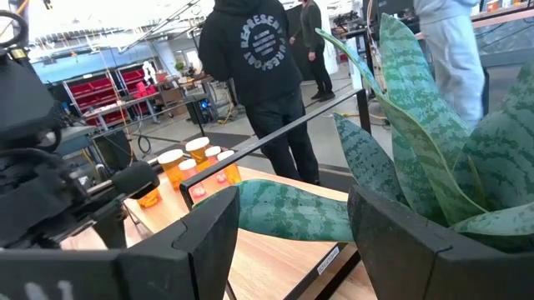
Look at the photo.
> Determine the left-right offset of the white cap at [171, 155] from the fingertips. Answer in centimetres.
Left 19.8 centimeters
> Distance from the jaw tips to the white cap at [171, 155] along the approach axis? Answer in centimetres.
37.8 centimeters
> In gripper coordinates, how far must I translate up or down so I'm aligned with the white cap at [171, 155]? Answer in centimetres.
Down 13.0 centimeters
